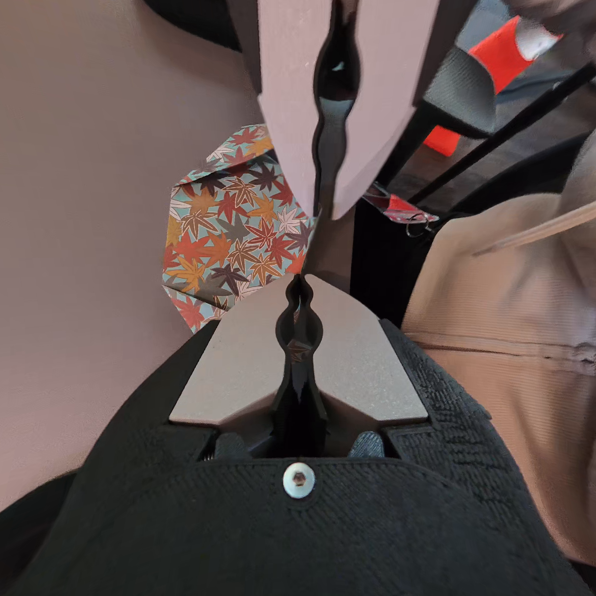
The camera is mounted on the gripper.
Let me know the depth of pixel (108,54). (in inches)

5.8

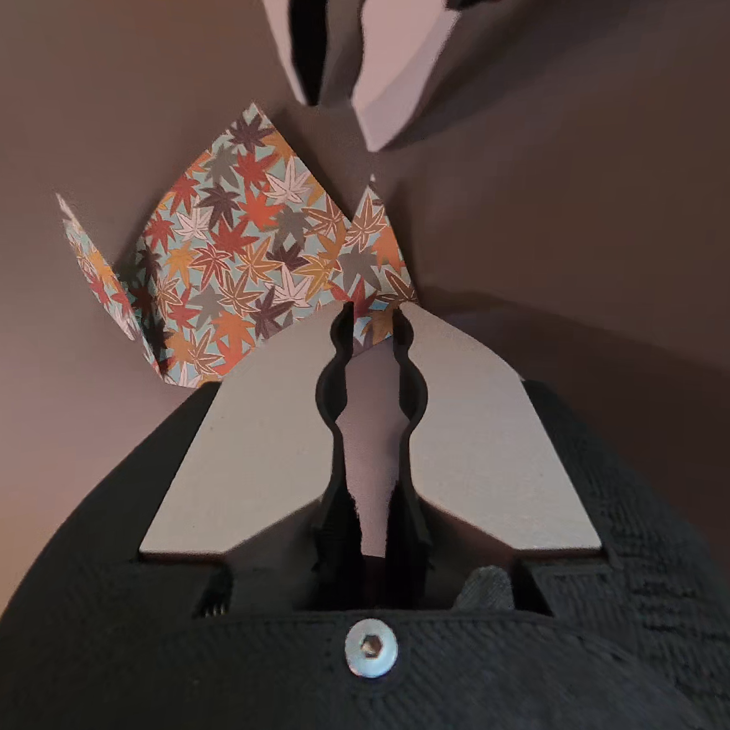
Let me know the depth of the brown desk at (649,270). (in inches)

4.8

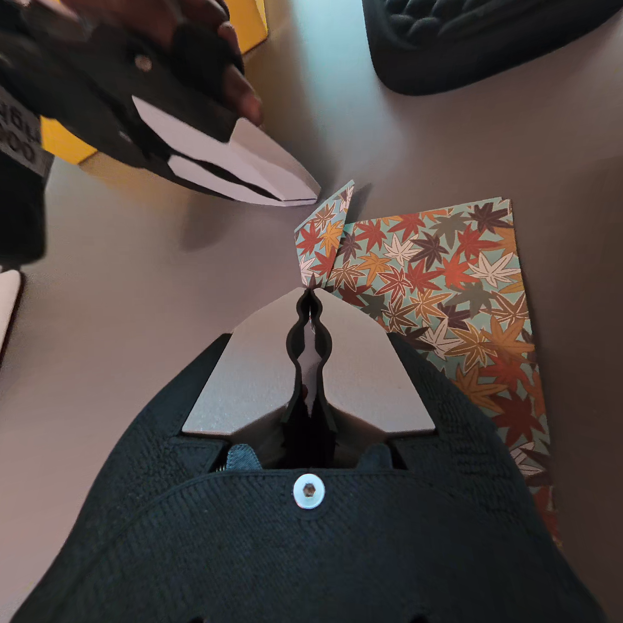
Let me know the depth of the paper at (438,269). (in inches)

5.0

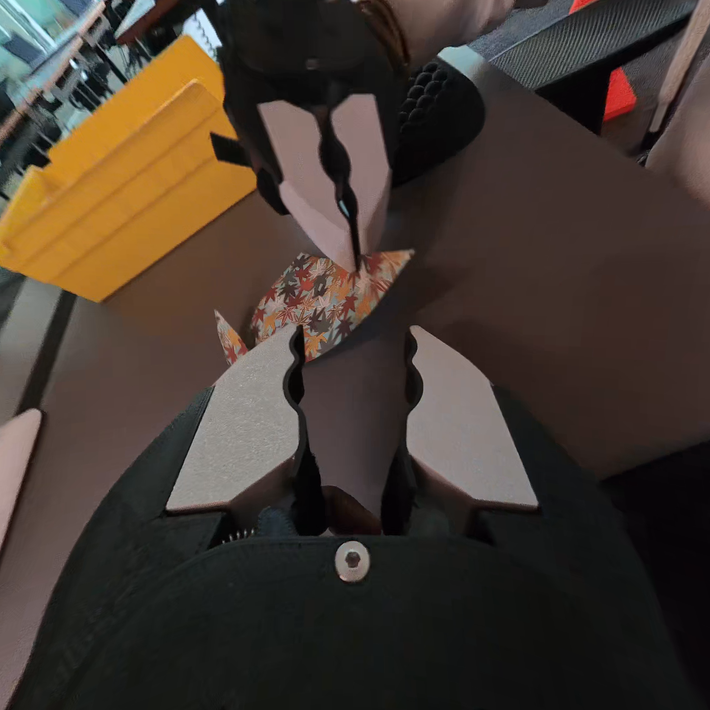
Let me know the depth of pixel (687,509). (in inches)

3.9

